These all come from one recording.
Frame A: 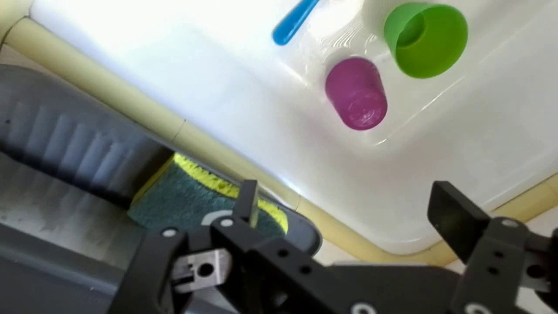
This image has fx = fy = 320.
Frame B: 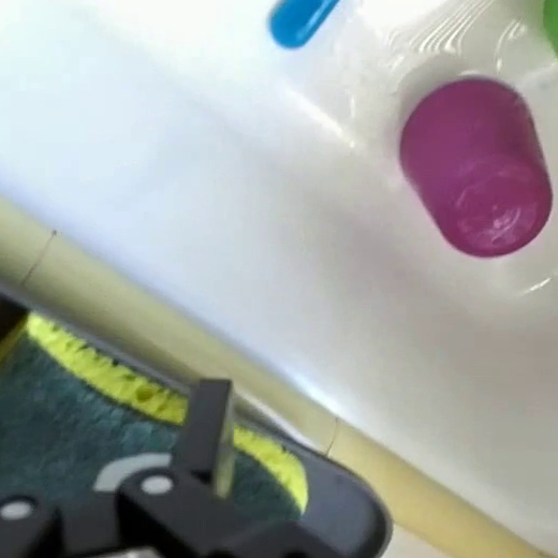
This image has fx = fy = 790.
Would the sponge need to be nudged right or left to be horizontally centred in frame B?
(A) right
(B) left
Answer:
A
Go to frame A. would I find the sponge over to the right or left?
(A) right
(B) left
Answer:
B
